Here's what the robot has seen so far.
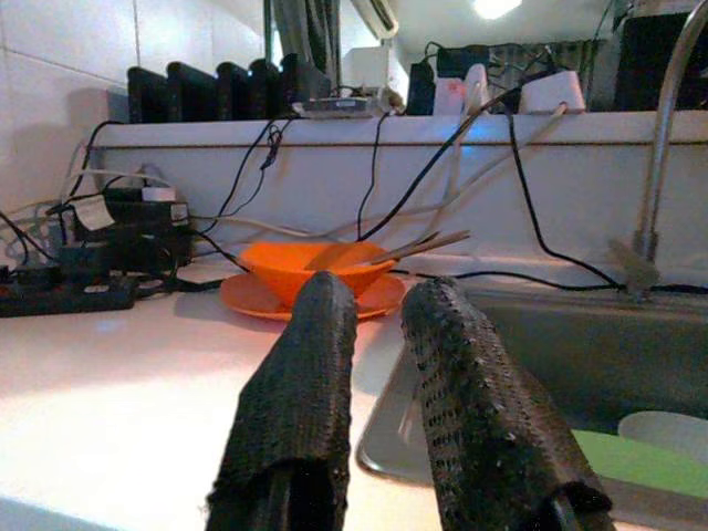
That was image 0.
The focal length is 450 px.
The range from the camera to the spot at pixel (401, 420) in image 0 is 27.2 cm.
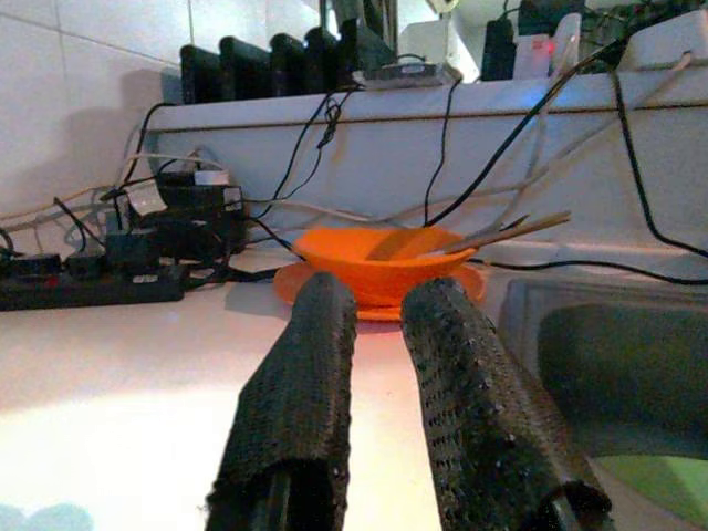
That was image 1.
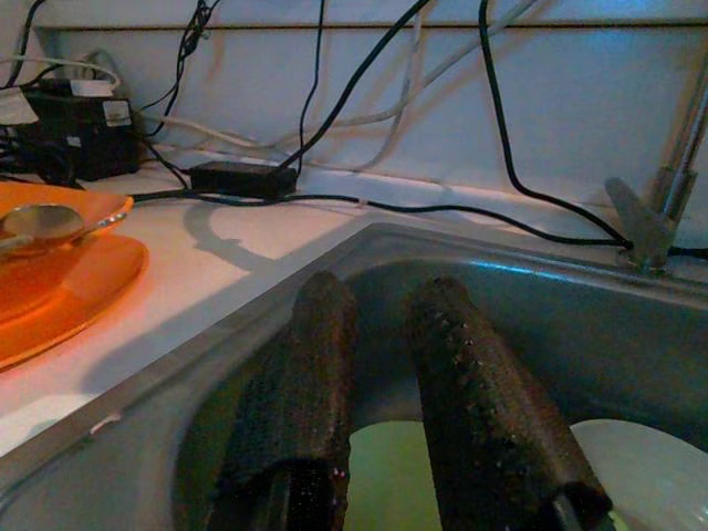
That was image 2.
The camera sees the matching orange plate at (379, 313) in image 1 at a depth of 39.5 cm.
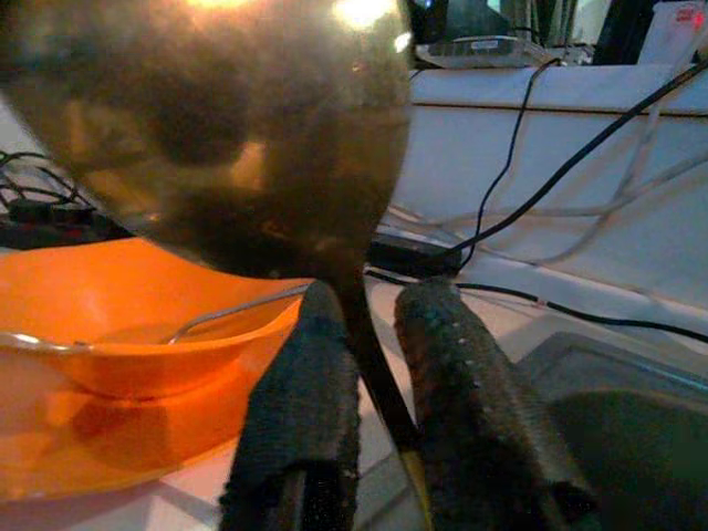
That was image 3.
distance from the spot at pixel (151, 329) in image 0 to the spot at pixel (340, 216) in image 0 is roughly 32.2 cm
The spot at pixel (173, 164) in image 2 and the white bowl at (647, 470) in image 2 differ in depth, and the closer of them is the white bowl at (647, 470) in image 2.
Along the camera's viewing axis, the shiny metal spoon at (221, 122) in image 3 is 7.8 cm out.
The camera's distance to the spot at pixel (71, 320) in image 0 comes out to 46.1 cm.
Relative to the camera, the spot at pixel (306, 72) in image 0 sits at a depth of 72.7 cm.
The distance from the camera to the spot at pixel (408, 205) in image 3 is 55.4 cm.
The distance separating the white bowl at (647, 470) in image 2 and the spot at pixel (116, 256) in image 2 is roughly 44.8 cm.
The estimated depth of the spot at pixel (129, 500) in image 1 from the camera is 19.5 cm.
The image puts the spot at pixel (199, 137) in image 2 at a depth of 61.7 cm.
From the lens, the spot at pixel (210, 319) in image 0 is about 46.9 cm away.
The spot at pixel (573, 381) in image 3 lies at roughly 32.5 cm from the camera.
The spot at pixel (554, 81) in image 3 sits 40.8 cm from the camera.
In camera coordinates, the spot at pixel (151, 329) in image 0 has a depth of 43.9 cm.
